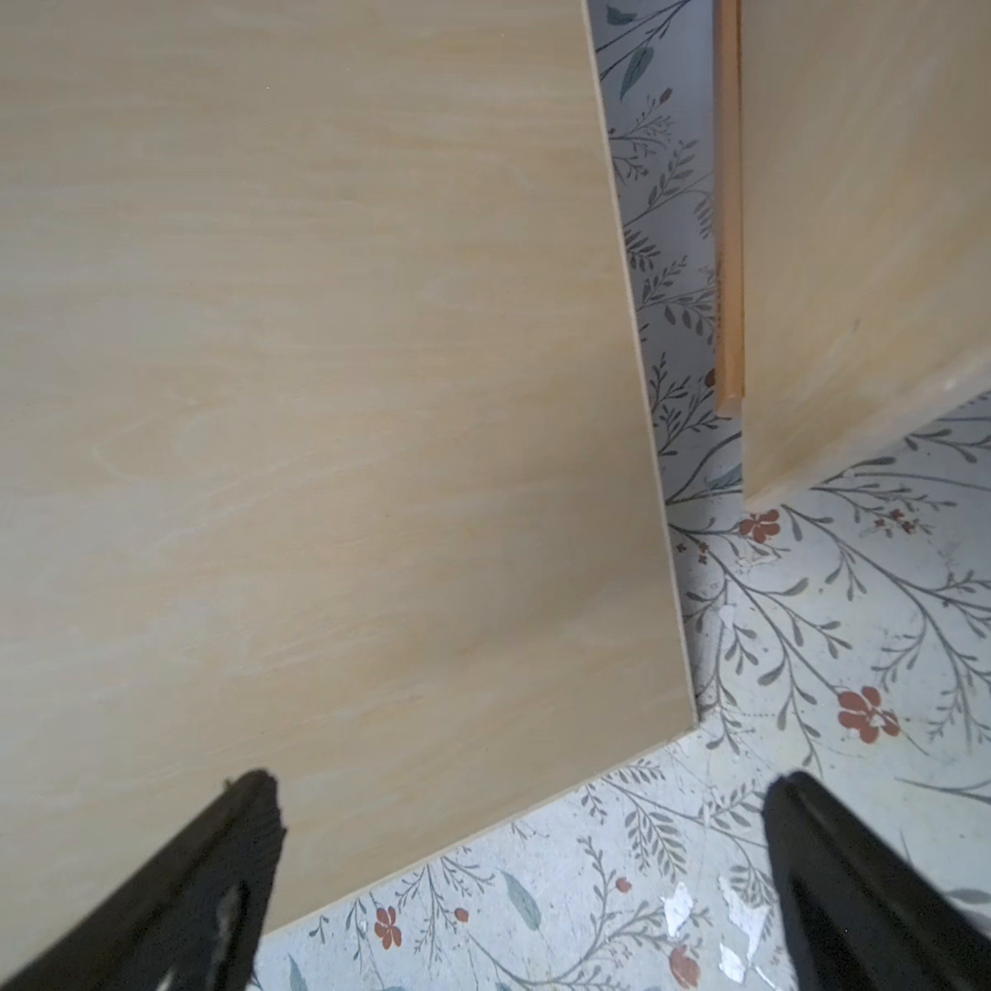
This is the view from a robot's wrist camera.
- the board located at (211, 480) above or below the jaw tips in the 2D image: above
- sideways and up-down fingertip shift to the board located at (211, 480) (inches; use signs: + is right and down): [-3.4, -0.9]
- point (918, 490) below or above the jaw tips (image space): above
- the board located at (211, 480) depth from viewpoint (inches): 5.9
